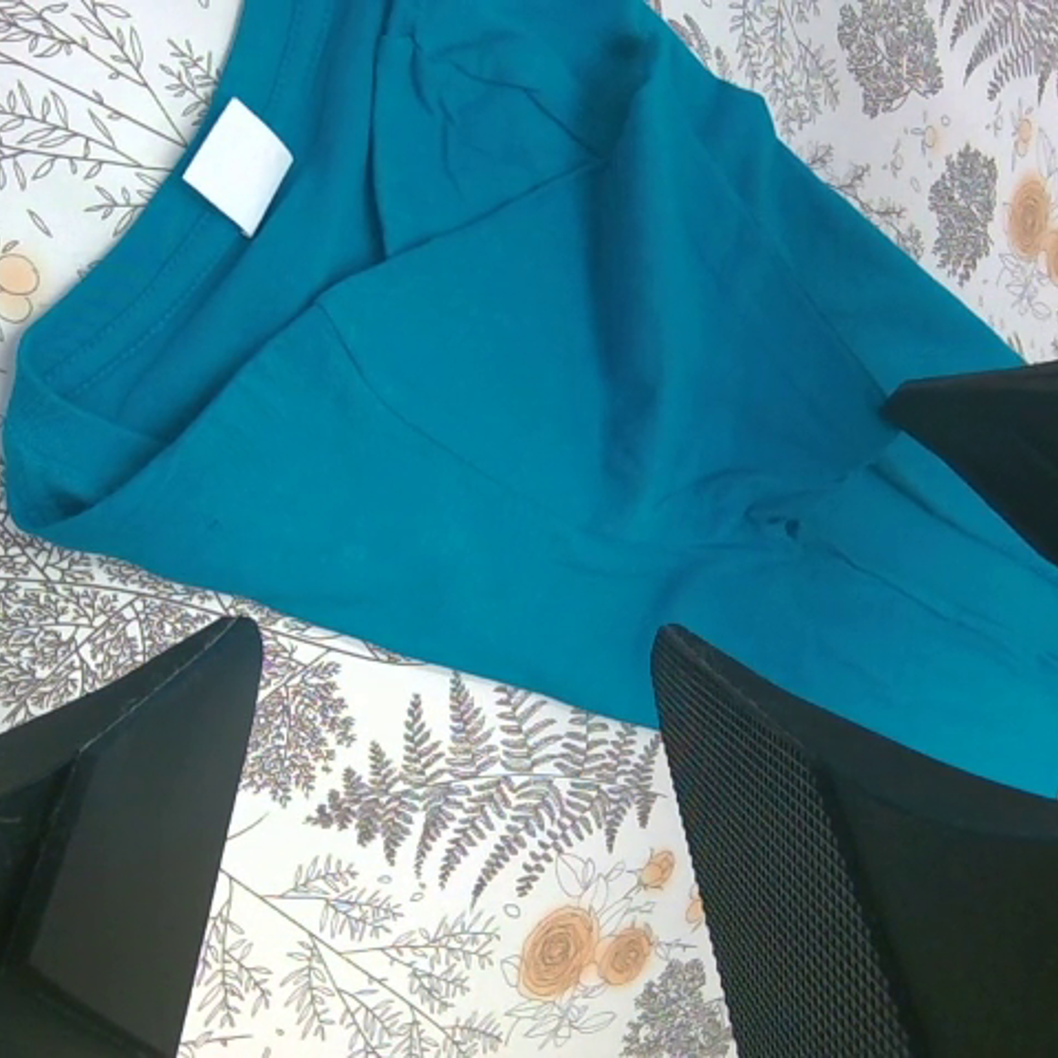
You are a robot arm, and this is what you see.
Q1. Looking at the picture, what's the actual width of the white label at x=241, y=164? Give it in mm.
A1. around 22mm

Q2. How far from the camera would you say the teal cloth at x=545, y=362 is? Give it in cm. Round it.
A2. around 29cm

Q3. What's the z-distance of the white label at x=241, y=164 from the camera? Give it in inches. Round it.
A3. around 9in

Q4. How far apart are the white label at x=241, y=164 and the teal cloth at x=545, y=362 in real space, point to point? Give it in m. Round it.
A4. around 0.11m

